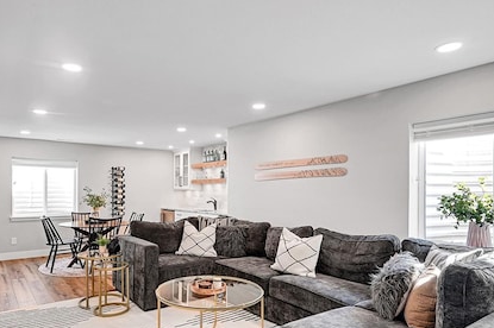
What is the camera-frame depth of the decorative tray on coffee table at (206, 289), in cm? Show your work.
Edges: (191, 287), (226, 287)
Actual size parallel to the image plane ~ 29.8 cm
Apparent size = 226 - 191 = 35 px
Focal length ~ 340 px
Depth = focal length * actual size / apparent size = 340 * 29.8 / 35 = 289.5 cm
